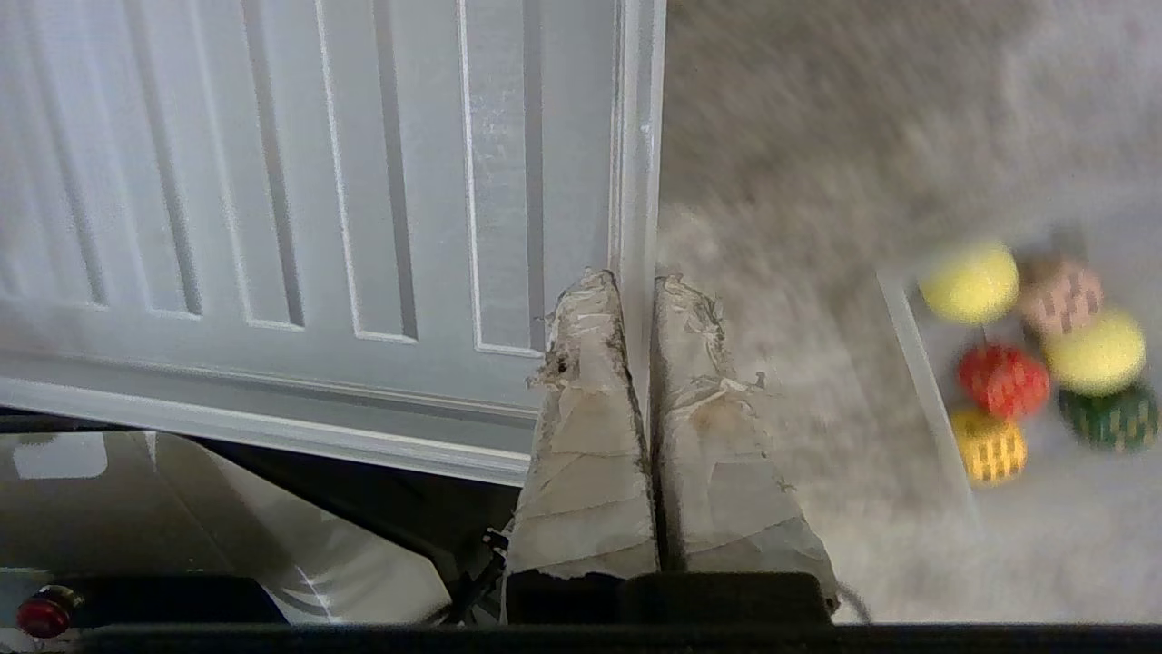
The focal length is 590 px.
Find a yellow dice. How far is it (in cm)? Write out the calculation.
Pixel: (991, 445)
Edge pixels: (981, 411), (1002, 482)
Apparent size = √((1002 − 981)² + (482 − 411)²) = 74 px
Actual size ≈ 6.2 cm
Distance from the camera = focal length × actual size / apparent size = 590 × 6.2 / 74 = 49.4 cm
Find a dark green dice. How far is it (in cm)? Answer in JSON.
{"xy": [1112, 417], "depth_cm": 46.8}
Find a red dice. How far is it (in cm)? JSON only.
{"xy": [1002, 379], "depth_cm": 45.6}
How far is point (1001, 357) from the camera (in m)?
0.46
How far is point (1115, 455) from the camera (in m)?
0.53
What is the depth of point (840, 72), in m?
0.42
